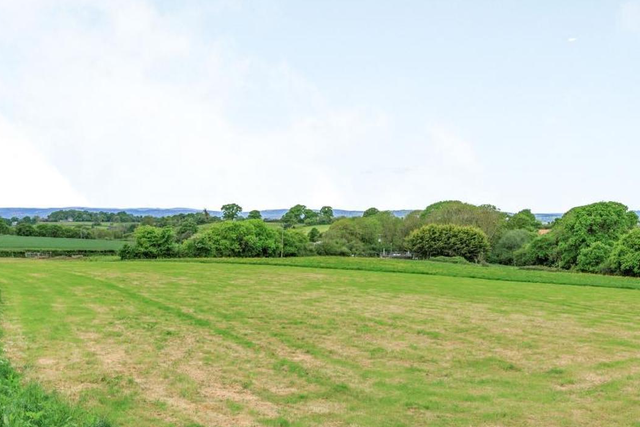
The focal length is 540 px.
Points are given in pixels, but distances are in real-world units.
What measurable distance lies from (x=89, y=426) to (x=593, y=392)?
36.2 ft

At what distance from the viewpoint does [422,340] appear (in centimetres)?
1885

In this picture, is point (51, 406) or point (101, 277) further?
point (101, 277)

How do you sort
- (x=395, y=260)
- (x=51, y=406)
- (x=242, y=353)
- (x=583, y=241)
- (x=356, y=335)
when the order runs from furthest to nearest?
(x=583, y=241) > (x=395, y=260) > (x=356, y=335) > (x=242, y=353) > (x=51, y=406)

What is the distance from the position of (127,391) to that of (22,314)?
1403 cm

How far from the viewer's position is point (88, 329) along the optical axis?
20353 mm

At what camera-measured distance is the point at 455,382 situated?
1327 centimetres

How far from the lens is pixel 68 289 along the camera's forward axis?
3386cm

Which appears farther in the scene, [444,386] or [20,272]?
[20,272]

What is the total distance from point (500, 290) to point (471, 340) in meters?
20.1

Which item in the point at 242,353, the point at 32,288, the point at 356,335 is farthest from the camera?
the point at 32,288

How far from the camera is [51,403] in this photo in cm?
1049

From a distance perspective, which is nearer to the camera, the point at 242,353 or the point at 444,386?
the point at 444,386

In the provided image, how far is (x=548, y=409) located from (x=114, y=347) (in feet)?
42.2

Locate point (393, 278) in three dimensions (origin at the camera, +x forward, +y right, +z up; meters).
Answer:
(46.06, 6.41, -5.77)

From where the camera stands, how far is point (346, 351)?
17004mm

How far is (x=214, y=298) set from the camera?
30645 millimetres

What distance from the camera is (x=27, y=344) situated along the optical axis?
56.4 feet

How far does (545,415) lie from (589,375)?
4.27m

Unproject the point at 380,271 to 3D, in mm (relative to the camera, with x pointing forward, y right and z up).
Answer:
(54709, 6296, -6094)

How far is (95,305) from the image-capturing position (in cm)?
2709

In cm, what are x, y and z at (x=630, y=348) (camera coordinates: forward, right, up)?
(1782, 1074, -470)

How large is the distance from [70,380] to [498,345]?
13.1 meters
